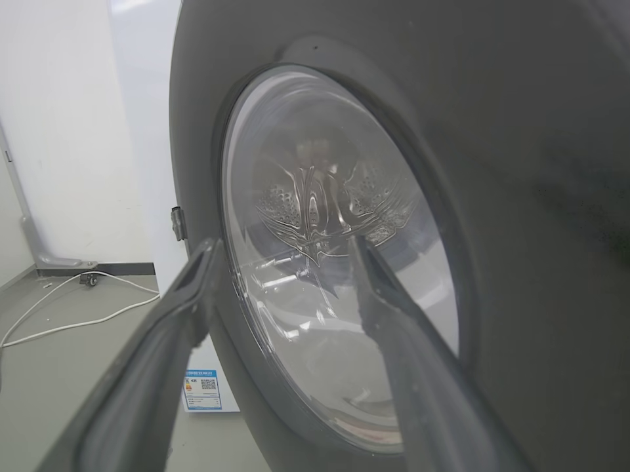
Of the two, the spot at pixel <58, 108> and the spot at pixel <209, 366>, which one is farther back?
The spot at pixel <58, 108>
Work out how far the spot at pixel <193, 450> is from the camera's viewpoint. Report lengths in inches.
Approx. 23.5 inches
If I'm looking through this camera, how far away is the spot at pixel <37, 419>? Report lengths in inches.
Approx. 25.0 inches
Please tell me the depth of the spot at pixel <116, 141> as seen from the camera. Report lengths in inches.
Approx. 37.4 inches
